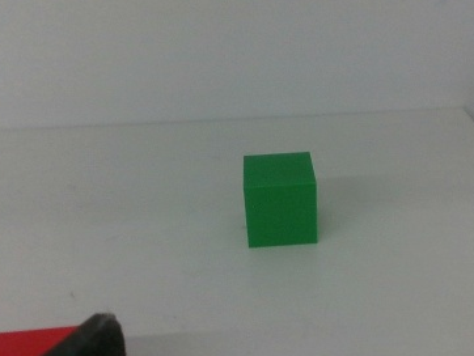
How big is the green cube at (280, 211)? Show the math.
Physical span ≈ 6.6 cm
Edges: (277, 155), (283, 244)
Span in the image = √((283 − 277)² + (244 − 155)²) = 89 px
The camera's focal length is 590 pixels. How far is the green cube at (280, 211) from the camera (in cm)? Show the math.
Distance from the camera = focal length × physical span ÷ span in the image = 590 × 6.6 ÷ 89 = 43.8 cm
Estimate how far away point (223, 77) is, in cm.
62.3
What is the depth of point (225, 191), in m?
0.51
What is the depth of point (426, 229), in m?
0.44
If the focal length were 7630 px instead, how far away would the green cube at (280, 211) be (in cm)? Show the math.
Distance from the camera = focal length × physical span ÷ span in the image = 7630 × 6.6 ÷ 89 = 565.8 cm
